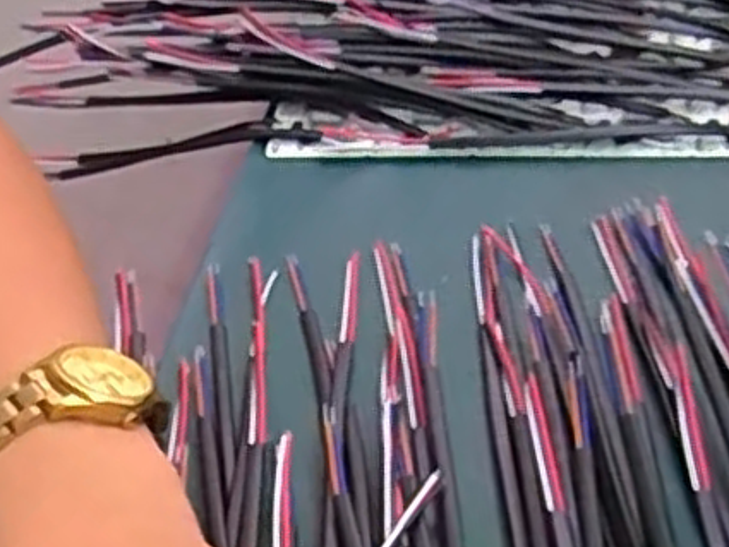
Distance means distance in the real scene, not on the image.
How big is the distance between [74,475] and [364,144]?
0.711 ft

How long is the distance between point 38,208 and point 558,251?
0.575 ft

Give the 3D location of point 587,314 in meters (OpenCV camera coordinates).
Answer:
(0.069, 0.013, 0.339)

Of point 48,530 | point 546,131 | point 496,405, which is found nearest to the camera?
point 48,530

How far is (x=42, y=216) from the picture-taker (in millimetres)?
345

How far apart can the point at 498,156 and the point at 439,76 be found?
0.05 meters

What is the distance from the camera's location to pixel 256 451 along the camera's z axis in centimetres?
29.5

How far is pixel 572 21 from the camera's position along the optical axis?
1.506 ft

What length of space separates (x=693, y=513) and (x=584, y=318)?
0.249ft

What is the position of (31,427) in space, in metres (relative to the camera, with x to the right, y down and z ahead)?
(-0.077, 0.036, 0.243)

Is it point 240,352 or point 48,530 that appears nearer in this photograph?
point 48,530

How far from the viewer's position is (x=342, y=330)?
339 millimetres

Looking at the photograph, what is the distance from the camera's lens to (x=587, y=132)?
41.4 cm

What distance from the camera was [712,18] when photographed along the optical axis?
0.47m

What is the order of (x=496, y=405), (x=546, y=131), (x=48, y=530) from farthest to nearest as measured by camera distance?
(x=546, y=131), (x=496, y=405), (x=48, y=530)

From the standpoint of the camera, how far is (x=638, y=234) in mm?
368

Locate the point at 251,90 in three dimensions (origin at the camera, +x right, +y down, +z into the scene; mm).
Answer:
(-48, -77, 447)

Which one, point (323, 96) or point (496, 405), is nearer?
point (496, 405)

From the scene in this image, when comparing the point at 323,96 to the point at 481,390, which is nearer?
the point at 481,390

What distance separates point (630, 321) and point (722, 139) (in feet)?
0.36

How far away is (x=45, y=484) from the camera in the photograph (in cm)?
23.0

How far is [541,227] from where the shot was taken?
0.38 meters

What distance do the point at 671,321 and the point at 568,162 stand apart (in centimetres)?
9.5
